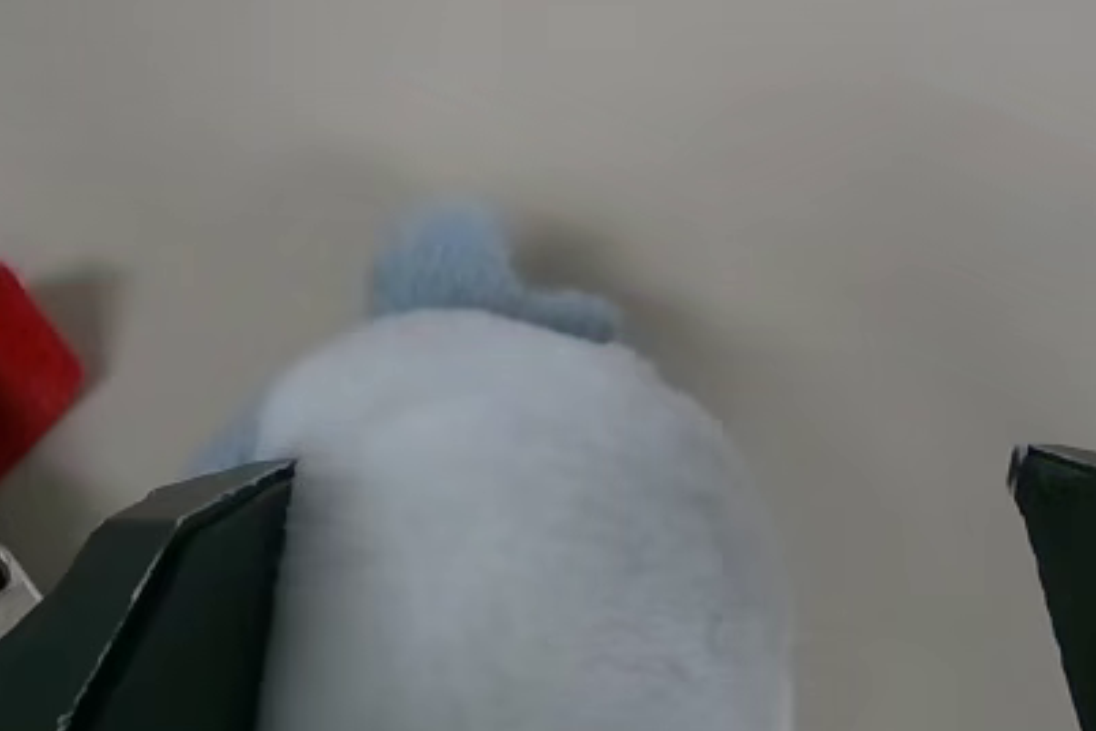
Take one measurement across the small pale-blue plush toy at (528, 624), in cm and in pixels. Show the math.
Actual size ≈ 4.8 cm
Edges: (276, 616), (791, 633)
Size in pixels = √((791 − 276)² + (633 − 616)²) = 515 px
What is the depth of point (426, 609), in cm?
8.9
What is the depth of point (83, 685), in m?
0.06
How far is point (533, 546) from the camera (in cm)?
9.1
